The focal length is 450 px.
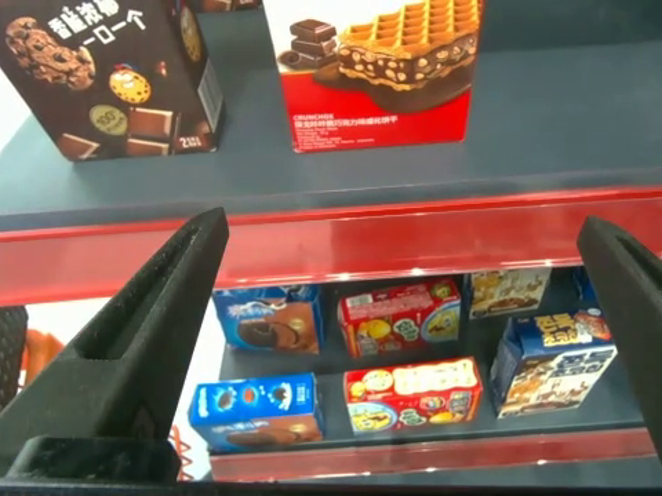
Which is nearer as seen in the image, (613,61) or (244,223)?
(244,223)

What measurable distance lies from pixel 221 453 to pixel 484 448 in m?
0.300

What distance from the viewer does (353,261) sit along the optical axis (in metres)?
0.232

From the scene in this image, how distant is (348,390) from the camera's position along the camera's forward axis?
477mm

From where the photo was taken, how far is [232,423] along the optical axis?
1.556ft

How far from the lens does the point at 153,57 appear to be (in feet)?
0.708

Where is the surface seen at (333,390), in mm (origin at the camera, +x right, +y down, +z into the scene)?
(3, 175, 554)

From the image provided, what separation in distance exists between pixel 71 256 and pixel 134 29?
0.378ft

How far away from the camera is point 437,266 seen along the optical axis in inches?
9.13

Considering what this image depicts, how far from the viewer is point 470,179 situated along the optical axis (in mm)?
231

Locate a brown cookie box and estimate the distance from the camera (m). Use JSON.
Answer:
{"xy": [106, 69], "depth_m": 0.221}

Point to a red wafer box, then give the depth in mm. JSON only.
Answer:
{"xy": [374, 69], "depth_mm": 227}

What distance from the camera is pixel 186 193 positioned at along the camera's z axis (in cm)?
23.8

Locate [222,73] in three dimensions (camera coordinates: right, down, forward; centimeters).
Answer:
(-7.3, -11.9, 31.6)

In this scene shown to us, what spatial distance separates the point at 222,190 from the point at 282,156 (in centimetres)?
4.0

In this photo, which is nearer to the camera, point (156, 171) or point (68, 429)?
point (68, 429)

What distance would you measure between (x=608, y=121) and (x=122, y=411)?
0.936ft

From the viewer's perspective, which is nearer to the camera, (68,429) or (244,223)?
(68,429)

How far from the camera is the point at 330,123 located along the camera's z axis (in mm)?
251
